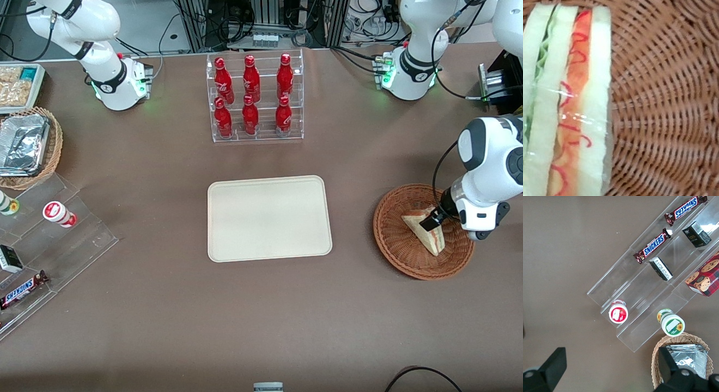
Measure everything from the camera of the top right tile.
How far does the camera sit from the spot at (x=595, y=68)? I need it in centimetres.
18.6 cm, roughly.
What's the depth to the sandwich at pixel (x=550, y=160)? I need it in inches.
Roughly 6.1 in from the viewpoint.
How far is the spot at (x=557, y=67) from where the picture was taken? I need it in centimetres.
Somewhere near 18.1 cm.
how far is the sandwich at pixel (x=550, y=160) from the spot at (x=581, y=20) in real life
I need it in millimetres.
approx 87 mm
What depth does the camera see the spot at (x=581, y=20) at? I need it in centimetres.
I'd estimate 20.2 cm.
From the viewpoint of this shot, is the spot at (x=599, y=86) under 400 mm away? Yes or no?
yes
